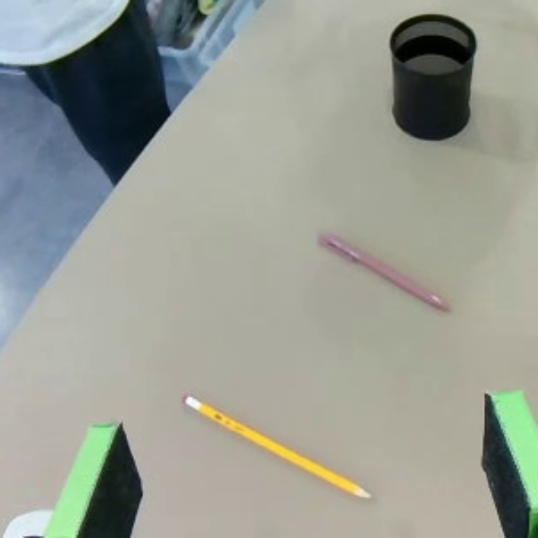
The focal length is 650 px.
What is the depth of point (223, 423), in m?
0.539
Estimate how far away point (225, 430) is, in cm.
53.9
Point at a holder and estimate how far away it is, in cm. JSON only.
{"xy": [433, 75], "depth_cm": 57.0}
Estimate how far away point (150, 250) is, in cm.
63.7
